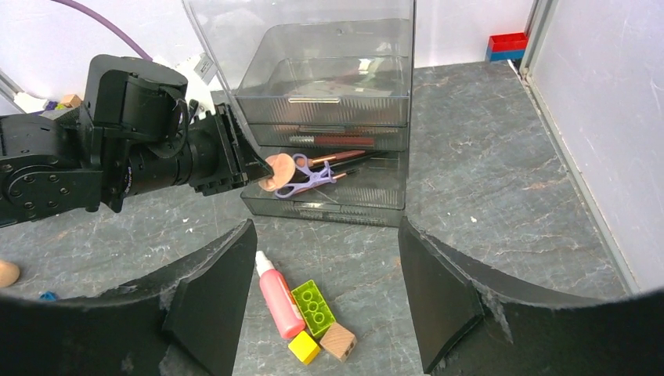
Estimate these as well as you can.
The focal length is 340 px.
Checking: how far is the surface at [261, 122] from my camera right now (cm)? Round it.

51 centimeters

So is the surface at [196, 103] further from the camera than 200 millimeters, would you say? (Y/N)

Y

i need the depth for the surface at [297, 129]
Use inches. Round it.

20 inches

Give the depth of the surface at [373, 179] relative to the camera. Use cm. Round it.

55 centimeters

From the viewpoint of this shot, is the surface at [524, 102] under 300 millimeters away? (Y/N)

N

